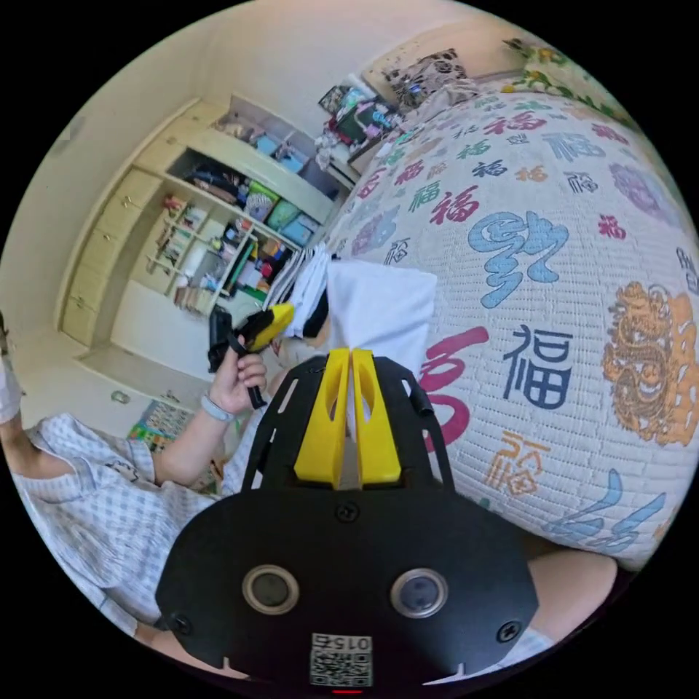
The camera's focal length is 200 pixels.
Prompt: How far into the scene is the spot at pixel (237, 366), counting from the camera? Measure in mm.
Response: Somewhere near 321 mm.

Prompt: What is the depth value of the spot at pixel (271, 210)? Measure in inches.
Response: I'd estimate 80.5 in.

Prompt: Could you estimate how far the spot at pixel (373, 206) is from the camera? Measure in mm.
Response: Roughly 640 mm.

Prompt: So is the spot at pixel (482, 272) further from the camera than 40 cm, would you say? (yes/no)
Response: no

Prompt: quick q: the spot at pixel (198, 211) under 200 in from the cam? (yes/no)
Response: yes

